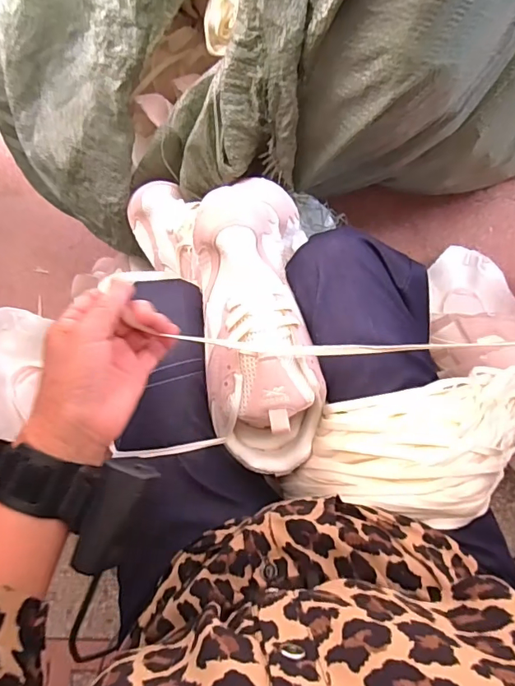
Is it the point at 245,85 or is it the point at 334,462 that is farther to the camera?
the point at 245,85

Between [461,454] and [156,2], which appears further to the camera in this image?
[156,2]

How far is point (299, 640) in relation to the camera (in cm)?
22.4

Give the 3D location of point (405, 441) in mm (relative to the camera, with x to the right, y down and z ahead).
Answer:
(122, 81, 394)

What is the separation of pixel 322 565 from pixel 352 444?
0.363ft

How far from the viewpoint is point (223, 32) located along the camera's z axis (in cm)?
54.3

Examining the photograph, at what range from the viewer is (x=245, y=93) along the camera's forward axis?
0.497m

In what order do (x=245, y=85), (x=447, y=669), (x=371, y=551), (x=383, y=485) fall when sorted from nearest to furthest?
(x=447, y=669) < (x=371, y=551) < (x=383, y=485) < (x=245, y=85)

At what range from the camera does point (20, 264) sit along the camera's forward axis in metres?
0.961

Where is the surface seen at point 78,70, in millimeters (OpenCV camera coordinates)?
(-246, -375, 657)

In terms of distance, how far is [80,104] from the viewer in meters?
0.655

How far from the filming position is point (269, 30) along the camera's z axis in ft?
1.461

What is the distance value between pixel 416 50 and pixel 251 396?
1.129 ft

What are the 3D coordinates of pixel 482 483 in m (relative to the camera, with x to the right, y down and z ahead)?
(0.192, 0.120, 0.407)

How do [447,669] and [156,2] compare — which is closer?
[447,669]

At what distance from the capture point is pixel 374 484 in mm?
392

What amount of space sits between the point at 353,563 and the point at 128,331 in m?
0.230

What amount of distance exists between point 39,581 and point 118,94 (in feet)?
1.700

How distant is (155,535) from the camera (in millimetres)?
421

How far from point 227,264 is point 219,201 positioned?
0.071 meters

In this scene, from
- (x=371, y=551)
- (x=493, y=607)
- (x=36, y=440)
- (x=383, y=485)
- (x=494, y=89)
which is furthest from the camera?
(x=494, y=89)

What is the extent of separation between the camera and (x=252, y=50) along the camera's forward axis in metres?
0.470

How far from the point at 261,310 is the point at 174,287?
0.103 metres
